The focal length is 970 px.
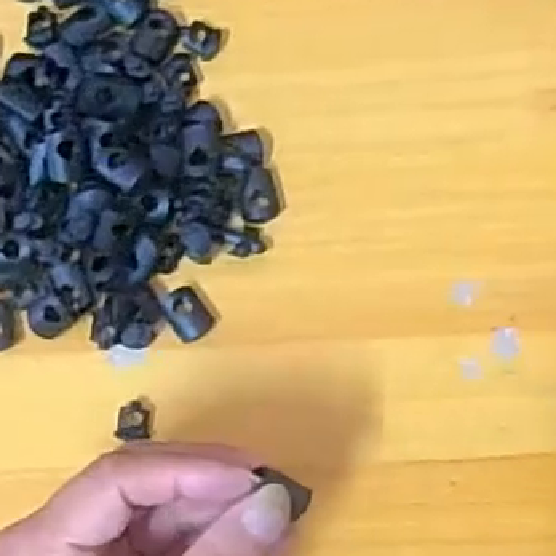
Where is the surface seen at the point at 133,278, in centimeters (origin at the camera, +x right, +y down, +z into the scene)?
(-5.5, 0.0, 37.3)

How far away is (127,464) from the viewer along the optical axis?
0.289 meters

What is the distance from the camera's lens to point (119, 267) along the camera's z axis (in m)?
0.372

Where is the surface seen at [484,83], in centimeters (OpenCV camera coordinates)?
(7.9, -7.4, 40.8)

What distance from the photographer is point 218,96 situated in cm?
39.7

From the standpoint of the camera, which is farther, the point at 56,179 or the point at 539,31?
the point at 539,31

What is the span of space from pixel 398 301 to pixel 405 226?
3.0 cm

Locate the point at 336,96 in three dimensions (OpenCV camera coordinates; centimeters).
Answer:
(2.2, -7.1, 40.6)

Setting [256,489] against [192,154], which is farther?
[192,154]

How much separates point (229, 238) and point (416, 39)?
10.9 centimetres

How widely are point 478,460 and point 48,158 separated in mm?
199

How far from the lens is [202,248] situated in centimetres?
37.7

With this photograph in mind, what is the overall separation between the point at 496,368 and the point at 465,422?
24 millimetres

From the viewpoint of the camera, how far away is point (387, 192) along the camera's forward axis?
400 millimetres

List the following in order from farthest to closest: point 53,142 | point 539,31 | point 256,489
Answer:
1. point 539,31
2. point 53,142
3. point 256,489

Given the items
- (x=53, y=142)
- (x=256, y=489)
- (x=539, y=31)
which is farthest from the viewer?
(x=539, y=31)

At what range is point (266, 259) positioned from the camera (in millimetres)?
388

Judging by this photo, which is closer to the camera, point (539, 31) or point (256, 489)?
point (256, 489)

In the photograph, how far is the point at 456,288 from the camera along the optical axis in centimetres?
39.1

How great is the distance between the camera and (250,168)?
38.7 cm

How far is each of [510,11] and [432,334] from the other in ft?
0.423

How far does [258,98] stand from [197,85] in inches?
0.97

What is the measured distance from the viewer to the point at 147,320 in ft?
1.224
